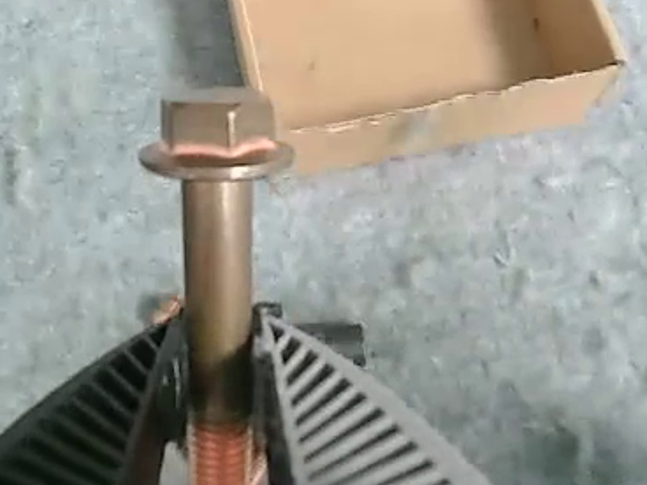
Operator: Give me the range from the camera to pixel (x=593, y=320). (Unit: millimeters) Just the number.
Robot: 348
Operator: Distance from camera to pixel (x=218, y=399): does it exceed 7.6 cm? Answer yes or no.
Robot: yes
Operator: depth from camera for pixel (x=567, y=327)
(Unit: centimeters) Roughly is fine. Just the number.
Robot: 35
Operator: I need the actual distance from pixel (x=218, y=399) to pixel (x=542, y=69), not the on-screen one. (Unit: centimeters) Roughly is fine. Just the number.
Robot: 31
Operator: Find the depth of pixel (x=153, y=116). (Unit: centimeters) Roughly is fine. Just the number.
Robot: 38
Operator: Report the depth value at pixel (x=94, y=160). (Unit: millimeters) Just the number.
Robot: 367
